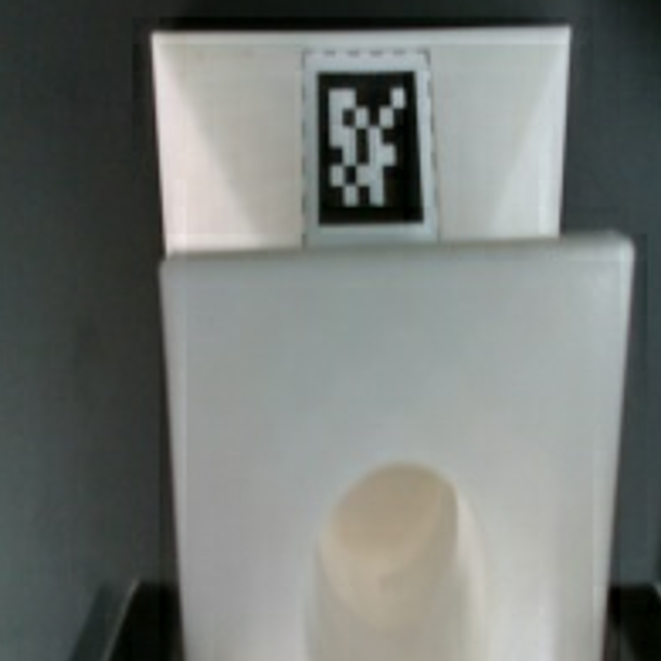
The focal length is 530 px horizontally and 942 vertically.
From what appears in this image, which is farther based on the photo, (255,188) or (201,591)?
(255,188)

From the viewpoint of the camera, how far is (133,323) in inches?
5.05

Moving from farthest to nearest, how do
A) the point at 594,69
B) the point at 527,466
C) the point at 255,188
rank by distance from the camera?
the point at 594,69 → the point at 255,188 → the point at 527,466

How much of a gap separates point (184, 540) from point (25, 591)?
0.305 ft

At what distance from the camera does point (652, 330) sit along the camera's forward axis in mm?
130

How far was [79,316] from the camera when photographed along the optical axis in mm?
128

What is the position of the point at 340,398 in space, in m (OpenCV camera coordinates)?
(0.001, 0.005, 0.067)

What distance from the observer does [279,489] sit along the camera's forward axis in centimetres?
6.8

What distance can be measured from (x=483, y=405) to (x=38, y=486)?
11.4 centimetres

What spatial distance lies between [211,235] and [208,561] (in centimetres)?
3.6

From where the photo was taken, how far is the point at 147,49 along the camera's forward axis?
0.119 m

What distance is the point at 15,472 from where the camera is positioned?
0.134 m

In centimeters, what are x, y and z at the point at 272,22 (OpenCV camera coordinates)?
(-1.3, -3.8, 11.8)

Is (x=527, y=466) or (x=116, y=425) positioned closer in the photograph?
(x=527, y=466)

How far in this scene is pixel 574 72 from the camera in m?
0.120

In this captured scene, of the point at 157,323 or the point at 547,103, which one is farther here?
the point at 157,323

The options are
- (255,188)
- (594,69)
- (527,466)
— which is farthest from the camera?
(594,69)

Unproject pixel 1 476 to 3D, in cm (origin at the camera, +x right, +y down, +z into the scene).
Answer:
(-8.0, 2.0, 13.4)

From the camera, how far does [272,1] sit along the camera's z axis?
0.117 m

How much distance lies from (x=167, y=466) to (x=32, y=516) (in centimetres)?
3.4

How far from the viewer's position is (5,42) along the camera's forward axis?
11.9cm

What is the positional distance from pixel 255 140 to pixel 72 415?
0.229 ft
